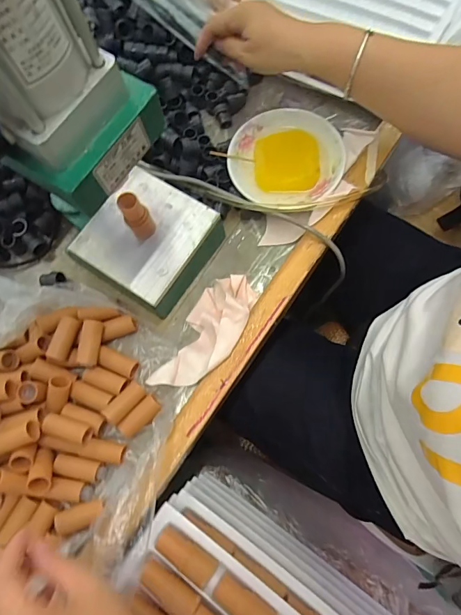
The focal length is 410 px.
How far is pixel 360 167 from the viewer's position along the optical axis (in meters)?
0.475

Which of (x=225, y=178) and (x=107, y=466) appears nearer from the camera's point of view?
(x=107, y=466)

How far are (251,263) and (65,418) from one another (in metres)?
0.260

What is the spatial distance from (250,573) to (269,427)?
16.2 centimetres

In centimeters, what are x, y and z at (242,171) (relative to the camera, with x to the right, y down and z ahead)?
(1.5, -16.2, 48.7)

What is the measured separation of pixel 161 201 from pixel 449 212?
0.675 metres

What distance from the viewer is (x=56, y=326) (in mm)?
439

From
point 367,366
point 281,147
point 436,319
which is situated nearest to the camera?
point 436,319

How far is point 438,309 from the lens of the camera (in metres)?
0.349

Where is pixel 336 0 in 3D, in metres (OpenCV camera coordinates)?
(0.138, -0.402, 0.533)

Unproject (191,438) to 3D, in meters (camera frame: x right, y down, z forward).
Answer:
(-0.039, 0.130, 0.403)

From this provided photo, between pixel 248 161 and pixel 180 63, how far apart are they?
0.165 metres

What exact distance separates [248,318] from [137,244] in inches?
5.71

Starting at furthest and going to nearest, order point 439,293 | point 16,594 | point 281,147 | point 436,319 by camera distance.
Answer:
point 281,147 → point 439,293 → point 436,319 → point 16,594

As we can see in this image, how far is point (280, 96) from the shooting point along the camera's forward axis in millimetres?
538

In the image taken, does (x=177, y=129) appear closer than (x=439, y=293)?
No

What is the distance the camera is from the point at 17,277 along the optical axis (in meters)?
0.498

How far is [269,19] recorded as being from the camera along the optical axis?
0.403 metres

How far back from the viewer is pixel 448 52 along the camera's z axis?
0.378m

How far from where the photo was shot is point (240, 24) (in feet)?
1.349

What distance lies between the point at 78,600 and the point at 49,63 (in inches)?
13.17

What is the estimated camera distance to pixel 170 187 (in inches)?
17.69

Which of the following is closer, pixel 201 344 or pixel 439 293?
pixel 439 293
